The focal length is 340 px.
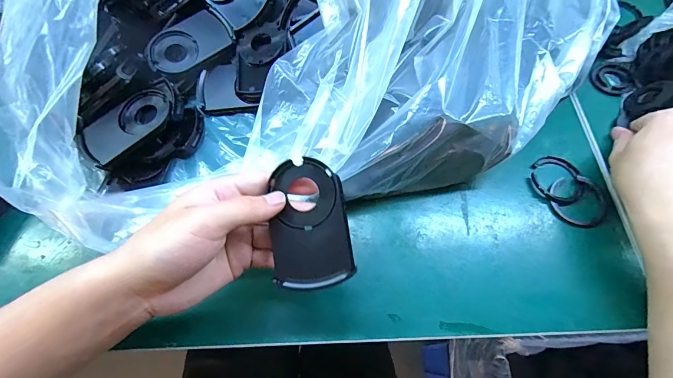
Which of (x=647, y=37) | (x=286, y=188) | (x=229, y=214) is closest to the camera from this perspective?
(x=229, y=214)

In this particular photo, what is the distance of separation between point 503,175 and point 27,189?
424 millimetres

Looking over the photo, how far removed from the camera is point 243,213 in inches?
8.63

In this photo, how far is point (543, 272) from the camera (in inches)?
11.97

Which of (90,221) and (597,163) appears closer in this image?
(90,221)

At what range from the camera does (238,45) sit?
1.251 ft

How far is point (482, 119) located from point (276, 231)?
185 millimetres

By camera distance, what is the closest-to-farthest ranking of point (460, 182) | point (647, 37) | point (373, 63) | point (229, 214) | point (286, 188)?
point (229, 214)
point (286, 188)
point (373, 63)
point (460, 182)
point (647, 37)

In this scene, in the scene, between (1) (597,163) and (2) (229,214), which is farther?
(1) (597,163)

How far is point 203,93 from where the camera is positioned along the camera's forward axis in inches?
14.88

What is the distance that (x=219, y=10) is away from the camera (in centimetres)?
38.7

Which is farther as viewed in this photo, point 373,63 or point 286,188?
point 373,63

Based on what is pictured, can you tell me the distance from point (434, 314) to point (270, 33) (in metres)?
0.33

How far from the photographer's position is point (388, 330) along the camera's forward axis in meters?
0.29

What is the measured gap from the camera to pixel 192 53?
0.38 meters

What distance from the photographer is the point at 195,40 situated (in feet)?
1.25

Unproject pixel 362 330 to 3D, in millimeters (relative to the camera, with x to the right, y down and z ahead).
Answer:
(22, 120, 290)

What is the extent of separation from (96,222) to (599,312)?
451 millimetres

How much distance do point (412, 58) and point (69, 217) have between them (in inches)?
13.16

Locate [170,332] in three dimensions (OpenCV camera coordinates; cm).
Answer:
(-14.1, 12.1, 28.9)

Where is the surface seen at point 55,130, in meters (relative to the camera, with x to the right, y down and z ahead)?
(-0.253, -0.053, 0.308)

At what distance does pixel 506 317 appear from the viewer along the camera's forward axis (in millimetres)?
288

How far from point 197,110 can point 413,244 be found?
0.853 feet
